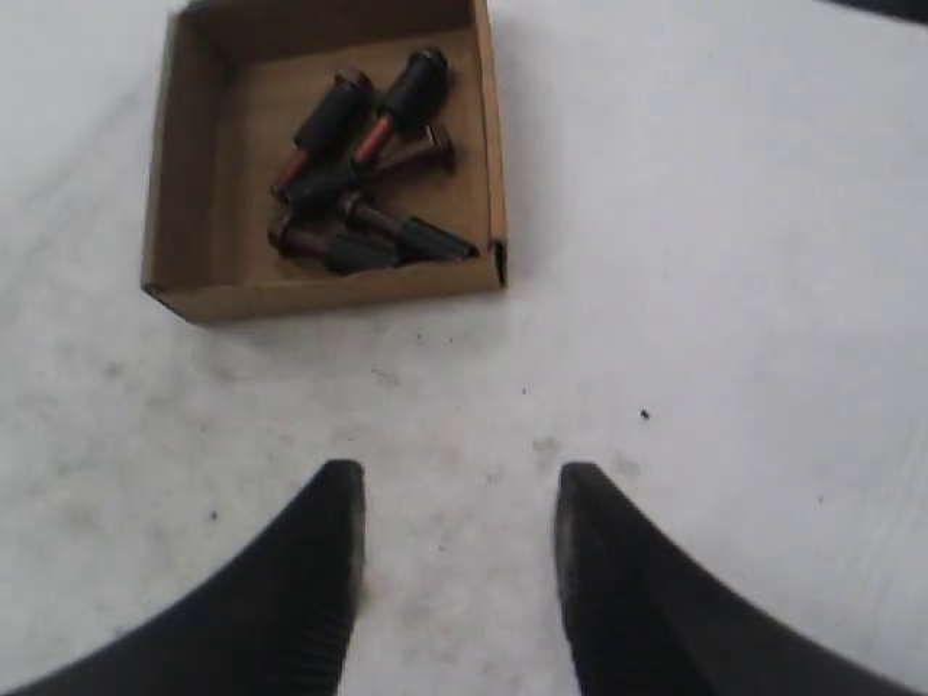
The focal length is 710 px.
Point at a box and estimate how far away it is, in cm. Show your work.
Pixel: (176, 218)
Endpoints: (151, 162), (502, 162)
Apparent span = 502 - 151 = 351 px
Physical span ≈ 15.6 cm
Depth = focal length * physical span / apparent span = 710 * 15.6 / 351 = 31.6 cm
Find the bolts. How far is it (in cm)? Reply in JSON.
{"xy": [355, 166], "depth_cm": 32.6}
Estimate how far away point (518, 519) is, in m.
0.280
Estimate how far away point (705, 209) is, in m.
0.313
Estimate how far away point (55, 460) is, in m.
0.320
